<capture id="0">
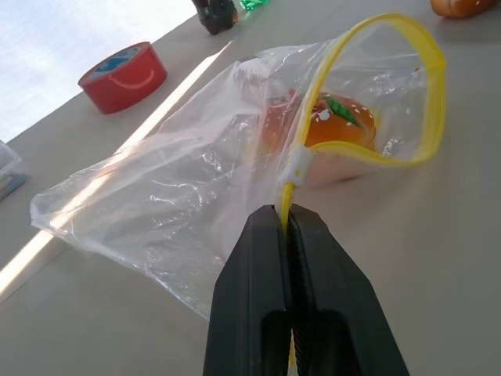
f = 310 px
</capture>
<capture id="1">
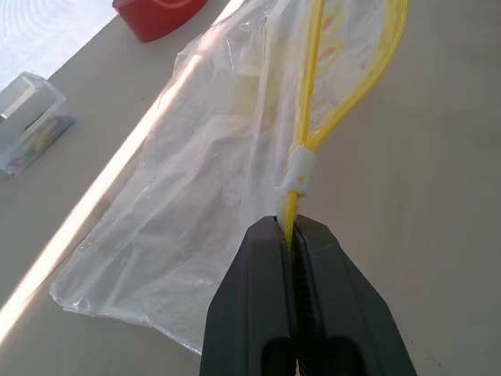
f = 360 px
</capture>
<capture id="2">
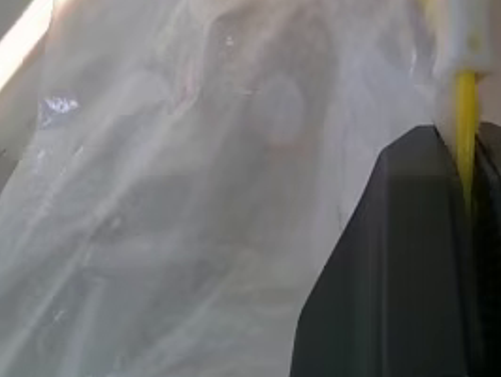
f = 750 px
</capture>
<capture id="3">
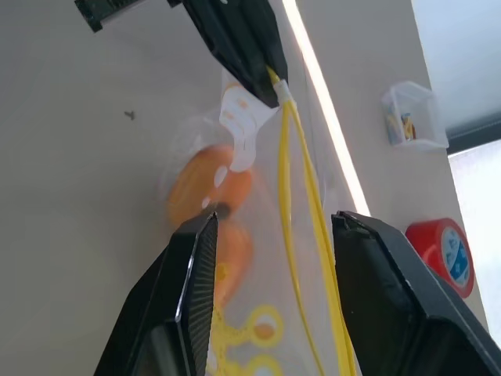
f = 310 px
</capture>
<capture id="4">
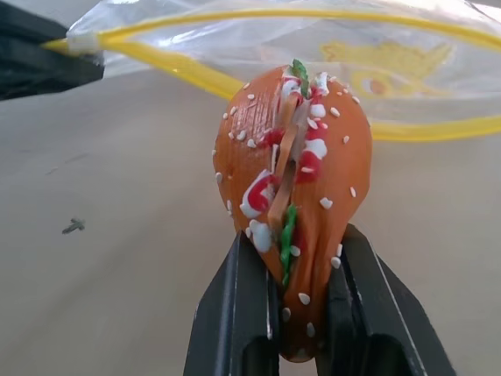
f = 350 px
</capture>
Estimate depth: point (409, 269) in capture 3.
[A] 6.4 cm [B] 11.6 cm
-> [A] 6.4 cm
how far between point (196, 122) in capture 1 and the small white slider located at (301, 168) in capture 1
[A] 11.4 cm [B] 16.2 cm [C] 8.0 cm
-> [B] 16.2 cm
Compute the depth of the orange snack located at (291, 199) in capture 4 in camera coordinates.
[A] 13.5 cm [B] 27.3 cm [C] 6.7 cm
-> [C] 6.7 cm
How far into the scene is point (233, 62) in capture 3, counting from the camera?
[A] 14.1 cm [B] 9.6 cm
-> [A] 14.1 cm
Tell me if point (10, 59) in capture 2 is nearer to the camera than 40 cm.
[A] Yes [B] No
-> [A] Yes
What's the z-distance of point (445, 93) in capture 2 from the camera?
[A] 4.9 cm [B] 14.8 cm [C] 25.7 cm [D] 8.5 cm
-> [D] 8.5 cm
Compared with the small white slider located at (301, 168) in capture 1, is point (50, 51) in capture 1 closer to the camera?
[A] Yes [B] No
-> [B] No
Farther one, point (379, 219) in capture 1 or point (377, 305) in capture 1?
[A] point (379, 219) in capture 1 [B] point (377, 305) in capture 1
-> [A] point (379, 219) in capture 1
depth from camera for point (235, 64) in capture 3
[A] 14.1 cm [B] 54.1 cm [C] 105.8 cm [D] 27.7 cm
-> [A] 14.1 cm
